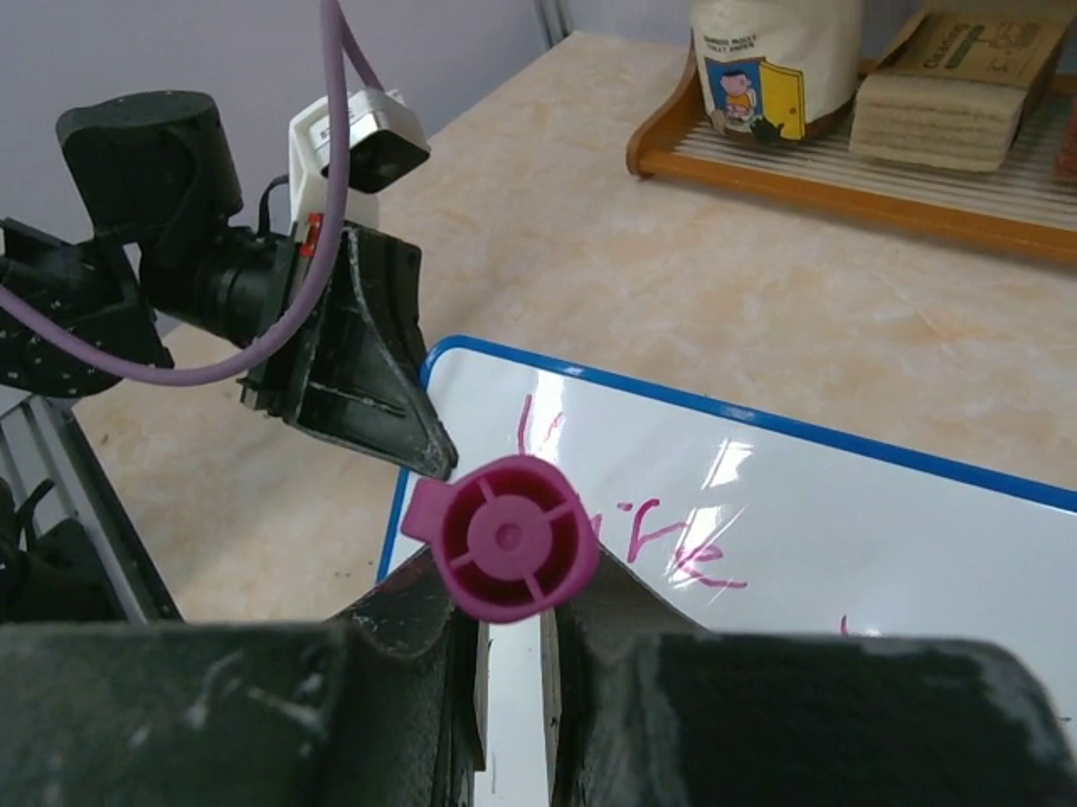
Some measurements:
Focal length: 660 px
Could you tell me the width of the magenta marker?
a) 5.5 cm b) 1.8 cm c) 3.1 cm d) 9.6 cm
b
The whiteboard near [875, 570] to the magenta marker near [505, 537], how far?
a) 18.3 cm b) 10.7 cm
a
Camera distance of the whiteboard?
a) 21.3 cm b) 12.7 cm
a
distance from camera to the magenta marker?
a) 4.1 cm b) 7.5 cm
b
